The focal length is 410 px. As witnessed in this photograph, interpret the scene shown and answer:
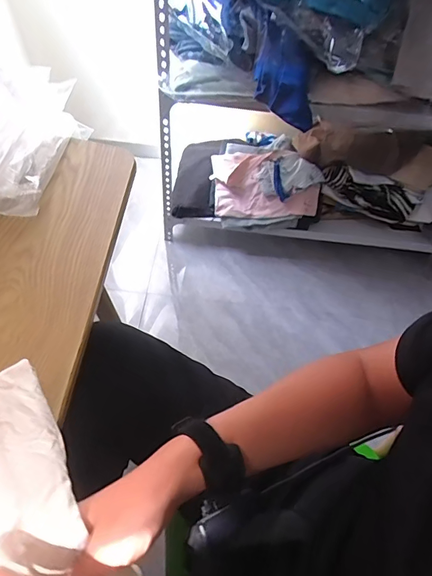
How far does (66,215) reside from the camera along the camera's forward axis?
557mm

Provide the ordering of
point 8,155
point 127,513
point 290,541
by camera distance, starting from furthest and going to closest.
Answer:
point 8,155, point 290,541, point 127,513

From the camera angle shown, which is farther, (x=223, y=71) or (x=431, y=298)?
(x=431, y=298)

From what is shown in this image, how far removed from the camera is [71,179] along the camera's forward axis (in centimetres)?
59.5

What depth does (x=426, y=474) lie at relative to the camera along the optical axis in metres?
0.260

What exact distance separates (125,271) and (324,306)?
0.690 metres

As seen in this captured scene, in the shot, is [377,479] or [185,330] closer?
[377,479]

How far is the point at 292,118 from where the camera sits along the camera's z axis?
92.9 centimetres

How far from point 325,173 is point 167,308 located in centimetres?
66.1

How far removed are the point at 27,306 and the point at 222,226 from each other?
3.152 ft

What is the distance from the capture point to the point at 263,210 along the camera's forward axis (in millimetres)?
1326

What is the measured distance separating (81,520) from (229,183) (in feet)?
3.882

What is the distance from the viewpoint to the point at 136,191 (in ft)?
4.815

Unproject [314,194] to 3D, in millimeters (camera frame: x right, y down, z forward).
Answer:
(311, -297, 1311)

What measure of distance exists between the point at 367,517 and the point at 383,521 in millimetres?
23

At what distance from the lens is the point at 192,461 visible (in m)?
0.323

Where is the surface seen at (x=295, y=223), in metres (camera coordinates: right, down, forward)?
(0.259, -0.210, 1.353)

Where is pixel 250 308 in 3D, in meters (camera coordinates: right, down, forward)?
(0.111, 0.068, 1.351)

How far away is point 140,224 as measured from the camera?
4.841ft

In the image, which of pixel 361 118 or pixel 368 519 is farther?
pixel 361 118

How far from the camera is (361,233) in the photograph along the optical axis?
4.569 ft

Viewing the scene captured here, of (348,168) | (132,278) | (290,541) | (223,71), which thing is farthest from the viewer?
(132,278)

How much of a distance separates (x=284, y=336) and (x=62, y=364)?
3.098 feet
